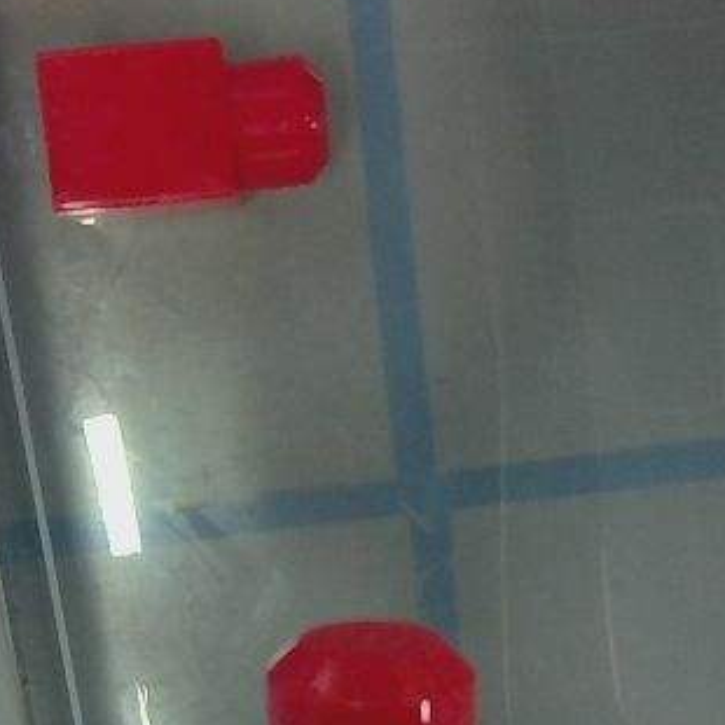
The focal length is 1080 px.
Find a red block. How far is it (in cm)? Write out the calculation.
Pixel: (164, 125)
Edges: (46, 135), (325, 109)
Size in the image = √((325 − 46)² + (135 − 109)²) = 280 px
Actual size ≈ 5.7 cm
Distance from the camera = focal length × actual size ÷ size in the image = 1080 × 5.7 ÷ 280 = 22.0 cm
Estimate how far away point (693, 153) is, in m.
0.251
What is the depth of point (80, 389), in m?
0.258
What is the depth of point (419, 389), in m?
0.260
